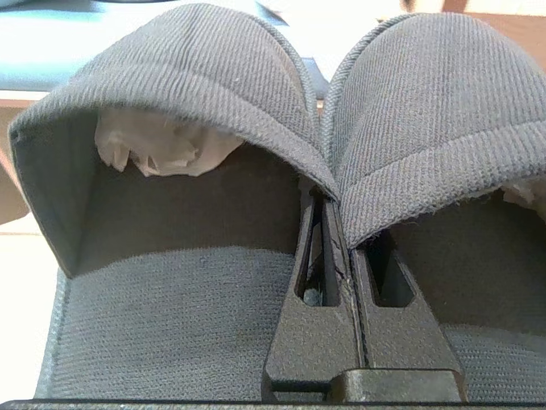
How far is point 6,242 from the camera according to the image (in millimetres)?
973

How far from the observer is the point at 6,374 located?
0.775m

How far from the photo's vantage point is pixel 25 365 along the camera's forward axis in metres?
0.789

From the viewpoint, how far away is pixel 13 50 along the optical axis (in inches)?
24.84

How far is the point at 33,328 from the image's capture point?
2.735 feet

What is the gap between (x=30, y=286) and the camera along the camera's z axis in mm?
905

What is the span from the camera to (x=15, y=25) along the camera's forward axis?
629 mm
